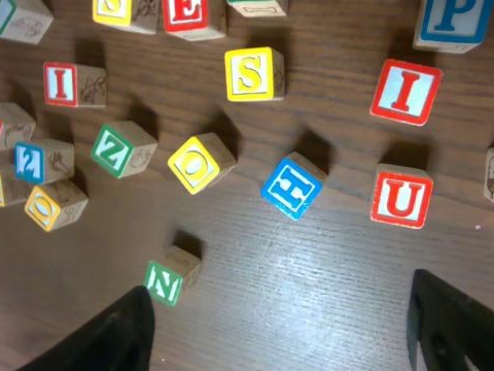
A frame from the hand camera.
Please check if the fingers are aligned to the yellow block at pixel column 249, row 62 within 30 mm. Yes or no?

no

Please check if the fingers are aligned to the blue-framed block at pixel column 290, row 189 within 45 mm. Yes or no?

yes

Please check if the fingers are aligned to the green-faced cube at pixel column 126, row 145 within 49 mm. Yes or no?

no

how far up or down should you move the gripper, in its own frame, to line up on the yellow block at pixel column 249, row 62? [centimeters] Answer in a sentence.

The up/down move of the end effector in its own frame that lines it up with the yellow block at pixel column 249, row 62 is 5.4 cm up.

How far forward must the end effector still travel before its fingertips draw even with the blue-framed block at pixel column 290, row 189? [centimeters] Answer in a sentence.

Counting only the direction the gripper points, the blue-framed block at pixel column 290, row 189 is ahead of the jaw tips by 11.7 cm.

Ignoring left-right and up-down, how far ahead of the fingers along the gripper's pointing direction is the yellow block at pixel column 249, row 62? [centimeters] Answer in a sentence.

Moving straight along its axis, the tool tip reaches the level of the yellow block at pixel column 249, row 62 after 13.9 cm.

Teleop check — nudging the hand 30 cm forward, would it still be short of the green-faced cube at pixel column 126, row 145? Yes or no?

no

